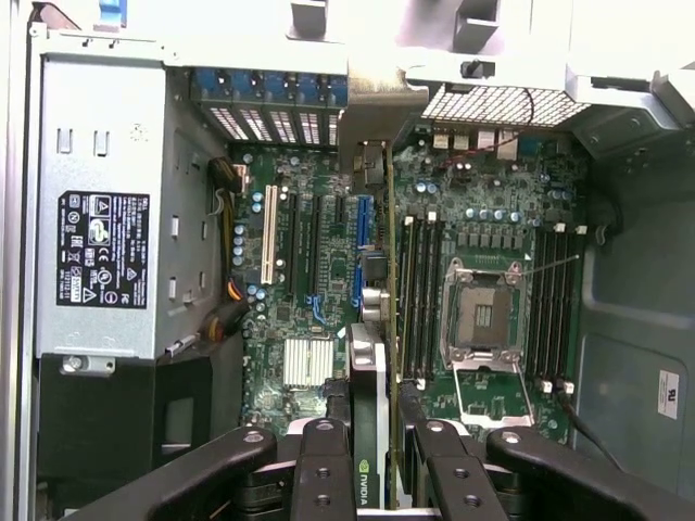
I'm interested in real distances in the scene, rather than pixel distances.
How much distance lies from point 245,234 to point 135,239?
0.144 m

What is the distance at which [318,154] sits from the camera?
1.251 feet

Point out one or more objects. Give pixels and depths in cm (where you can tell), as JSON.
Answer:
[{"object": "card", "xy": [369, 413]}, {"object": "empty CPU socket", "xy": [485, 315], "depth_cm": 38.9}]

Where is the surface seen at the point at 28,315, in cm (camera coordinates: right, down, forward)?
(-17.6, 2.7, 23.4)

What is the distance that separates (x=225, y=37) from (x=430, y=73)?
0.373 feet

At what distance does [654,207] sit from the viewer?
31.5cm

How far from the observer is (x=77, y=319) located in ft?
0.778

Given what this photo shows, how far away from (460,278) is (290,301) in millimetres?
155

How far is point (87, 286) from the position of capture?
237 millimetres

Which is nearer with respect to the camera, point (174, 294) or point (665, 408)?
point (174, 294)

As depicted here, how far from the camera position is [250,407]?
1.266ft

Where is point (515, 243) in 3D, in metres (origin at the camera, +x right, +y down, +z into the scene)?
(0.153, -0.020, 0.387)

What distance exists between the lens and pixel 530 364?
391mm

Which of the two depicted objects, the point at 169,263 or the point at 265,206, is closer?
the point at 169,263

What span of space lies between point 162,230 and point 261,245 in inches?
5.43

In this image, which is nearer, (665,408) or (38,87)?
(38,87)

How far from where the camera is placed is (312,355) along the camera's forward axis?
38.2 centimetres

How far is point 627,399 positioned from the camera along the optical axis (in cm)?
33.0
